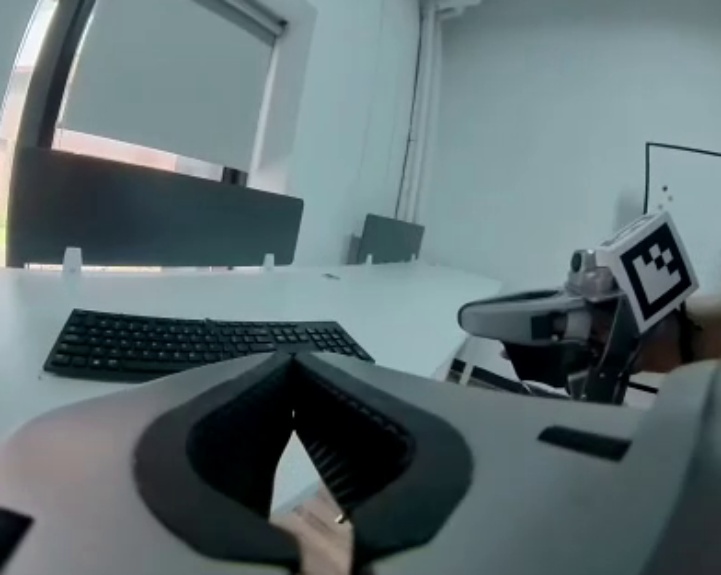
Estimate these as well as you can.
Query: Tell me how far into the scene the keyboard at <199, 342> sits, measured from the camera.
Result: 33.8 cm
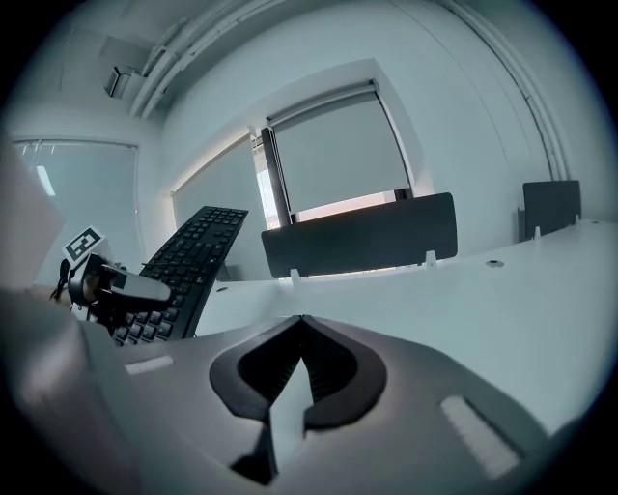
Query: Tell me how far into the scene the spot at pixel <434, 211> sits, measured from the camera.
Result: 39.8 cm
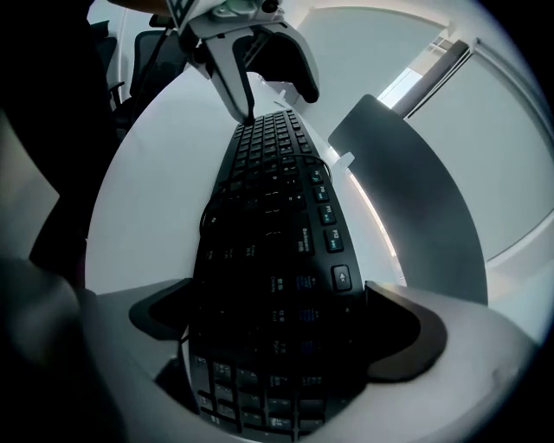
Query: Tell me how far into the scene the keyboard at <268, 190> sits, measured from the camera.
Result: 12.9 cm
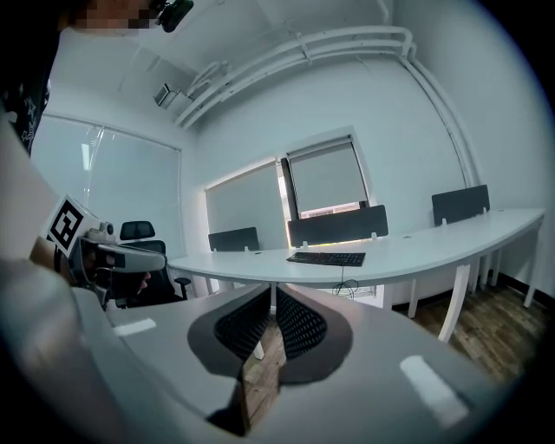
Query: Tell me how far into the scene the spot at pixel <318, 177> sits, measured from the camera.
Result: 126.8 cm
